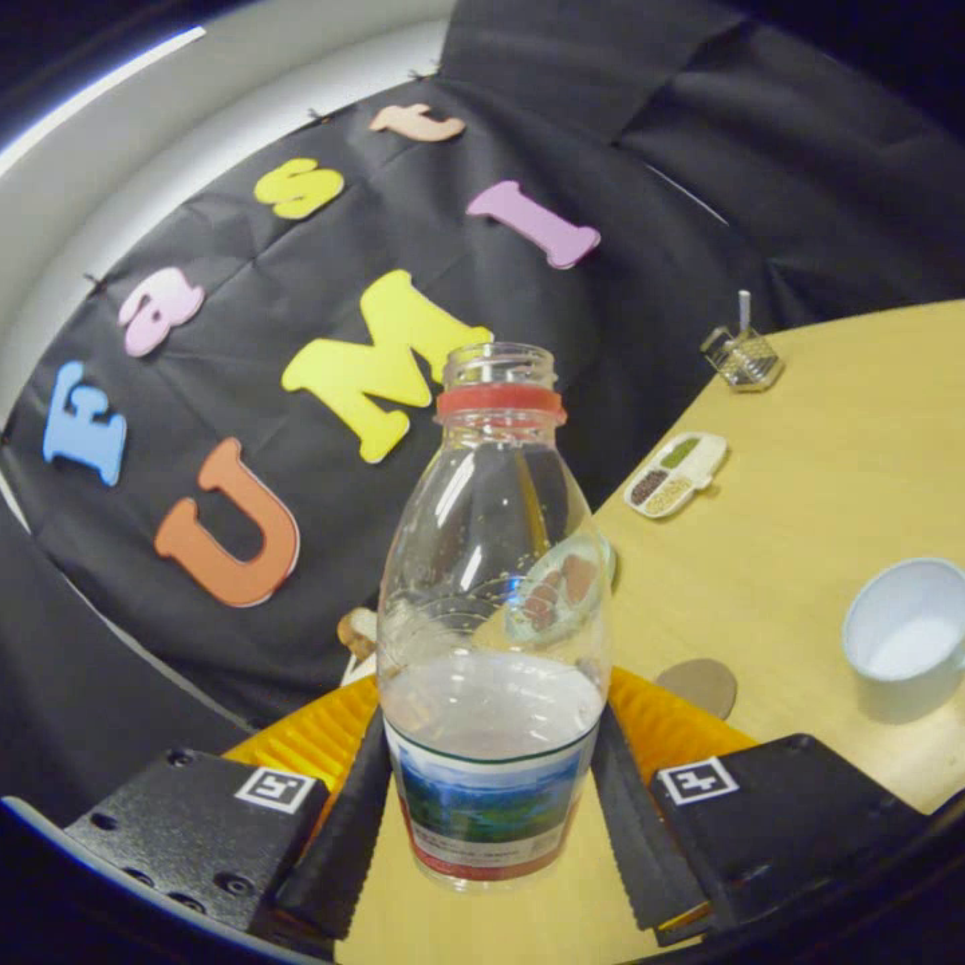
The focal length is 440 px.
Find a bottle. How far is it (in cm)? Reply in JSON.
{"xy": [492, 641], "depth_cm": 8.8}
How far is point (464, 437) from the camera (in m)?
0.101
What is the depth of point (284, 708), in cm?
78.7
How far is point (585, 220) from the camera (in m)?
0.800
